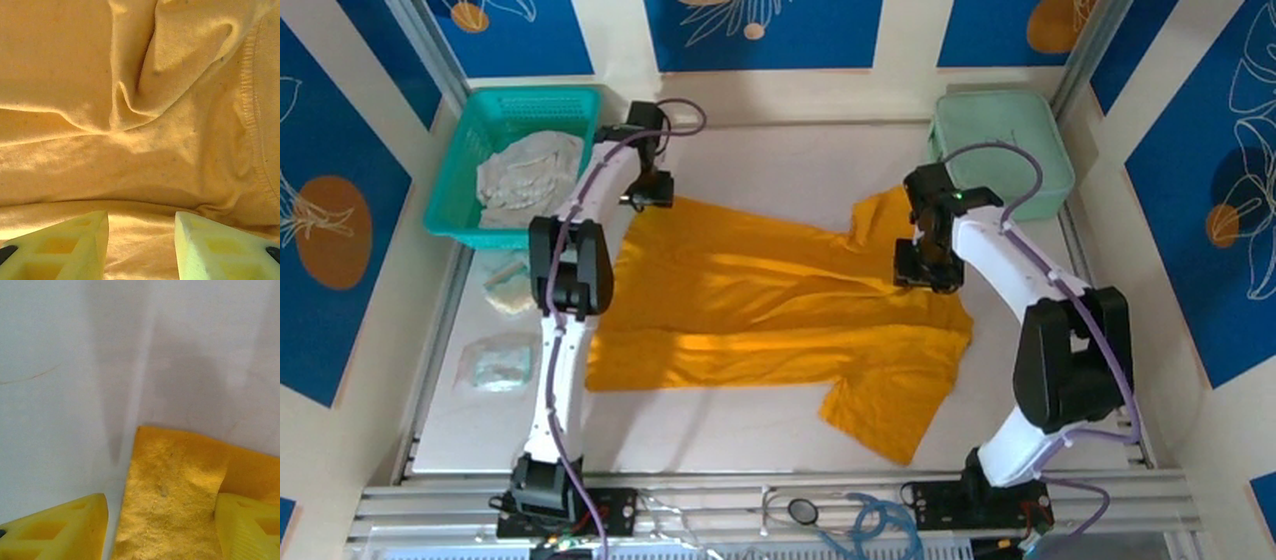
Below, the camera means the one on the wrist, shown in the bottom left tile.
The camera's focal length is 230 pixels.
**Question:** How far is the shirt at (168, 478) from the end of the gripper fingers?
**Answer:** roughly 0.011 metres

